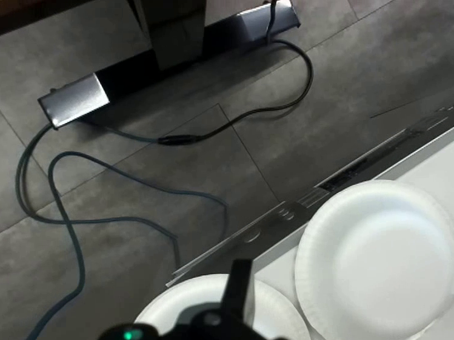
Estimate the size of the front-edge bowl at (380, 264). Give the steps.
True size ≈ 14.7 cm
Edge pixels: (312, 327), (439, 205)
Size in pixels = √((439 - 312)² + (327 - 205)²) = 176 px
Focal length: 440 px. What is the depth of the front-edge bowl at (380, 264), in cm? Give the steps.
Distance = focal length · true size / size in pixels = 440 · 14.7 / 176 = 36.8 cm
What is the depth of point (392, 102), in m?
1.214
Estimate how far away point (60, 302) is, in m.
1.095
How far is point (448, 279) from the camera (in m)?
0.358
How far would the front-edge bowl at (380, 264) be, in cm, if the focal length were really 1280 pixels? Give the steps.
Distance = focal length · true size / size in pixels = 1280 · 14.7 / 176 = 106.9 cm
